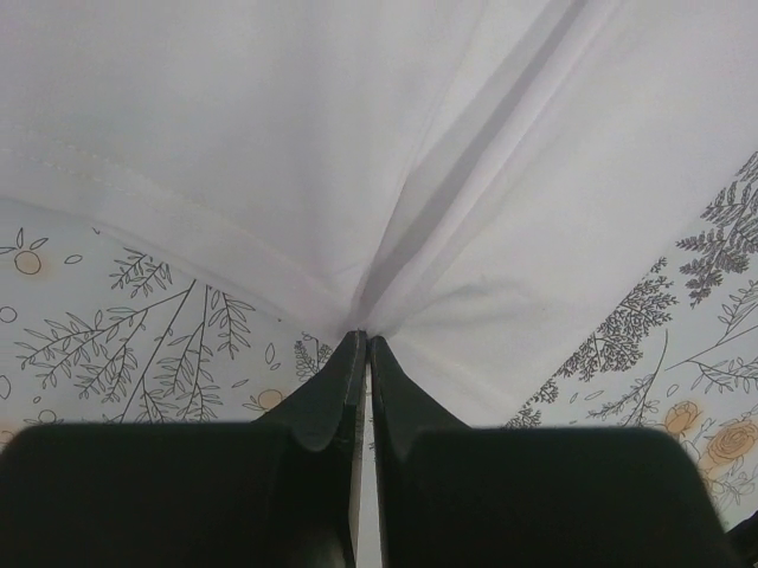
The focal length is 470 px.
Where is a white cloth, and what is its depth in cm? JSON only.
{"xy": [451, 178], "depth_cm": 15.7}
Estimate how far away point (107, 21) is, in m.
0.128
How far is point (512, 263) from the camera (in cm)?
17.0
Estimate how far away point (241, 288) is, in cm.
16.6
